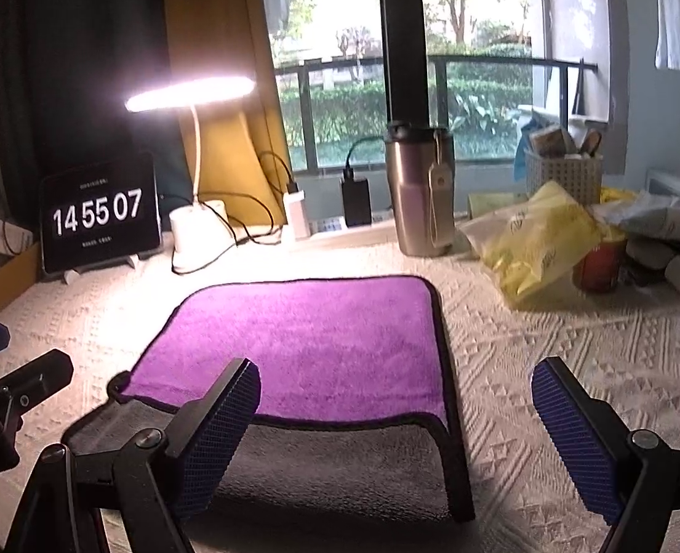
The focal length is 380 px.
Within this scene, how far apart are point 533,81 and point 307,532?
7.884 feet

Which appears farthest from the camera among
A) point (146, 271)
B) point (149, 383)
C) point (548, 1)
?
point (548, 1)

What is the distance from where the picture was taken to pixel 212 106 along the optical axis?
0.493 metres

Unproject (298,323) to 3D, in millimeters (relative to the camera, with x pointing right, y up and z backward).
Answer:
(-42, -47, -376)

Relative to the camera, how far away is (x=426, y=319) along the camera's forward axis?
348 millimetres

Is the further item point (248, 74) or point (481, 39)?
point (481, 39)

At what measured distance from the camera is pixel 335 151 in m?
2.183

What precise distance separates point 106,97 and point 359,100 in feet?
5.635

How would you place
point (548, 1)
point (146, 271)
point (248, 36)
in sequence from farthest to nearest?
point (548, 1) > point (146, 271) > point (248, 36)

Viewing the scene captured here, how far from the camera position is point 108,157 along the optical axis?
585mm

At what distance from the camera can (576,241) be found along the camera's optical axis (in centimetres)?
29.5

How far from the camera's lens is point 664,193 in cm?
155.0

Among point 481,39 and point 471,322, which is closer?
point 471,322

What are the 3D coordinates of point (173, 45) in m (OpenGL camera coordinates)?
(-0.267, 0.340, -0.461)

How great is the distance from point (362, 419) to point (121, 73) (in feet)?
2.083

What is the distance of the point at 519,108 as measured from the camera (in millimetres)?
1961

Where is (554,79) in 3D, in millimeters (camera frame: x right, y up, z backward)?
(1221, 1157, -1744)

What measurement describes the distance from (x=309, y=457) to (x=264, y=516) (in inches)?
2.03

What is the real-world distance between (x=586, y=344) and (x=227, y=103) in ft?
1.739

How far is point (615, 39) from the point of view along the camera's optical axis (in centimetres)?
139.0

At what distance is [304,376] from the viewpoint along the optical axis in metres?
0.302

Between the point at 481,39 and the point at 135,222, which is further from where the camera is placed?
the point at 481,39

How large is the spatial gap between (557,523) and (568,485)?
0.028 metres
